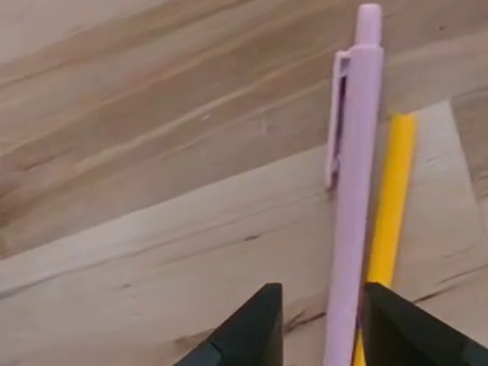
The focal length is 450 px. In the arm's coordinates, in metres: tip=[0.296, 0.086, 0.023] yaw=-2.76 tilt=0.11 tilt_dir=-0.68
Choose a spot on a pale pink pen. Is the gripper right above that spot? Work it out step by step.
Pale pink pen: at (350, 210)
Spot straight below the gripper: (322, 256)
Error right in the picture ≈ 0.007 m
Error up in the picture ≈ 0.015 m
Picture right, in the arm's axes = (cos(yaw), sin(yaw)) = (cos(-2.76), sin(-2.76)) = (-0.928, -0.372)
Picture up, in the arm's axes = (-sin(yaw), cos(yaw)) = (0.372, -0.928)
Move = error right × picture right + error up × picture up = 0.007 × (-0.928, -0.372) + 0.015 × (0.372, -0.928) = (-0.001, -0.017) m
Target = tip + move = (0.296, 0.086) + (-0.001, -0.017) = (0.295, 0.069) m
Length of the move = √((-0.001)² + (-0.017)²) = 0.017 m
Lined up (within 0.02 m)? 0.017 < 0.02, so yes
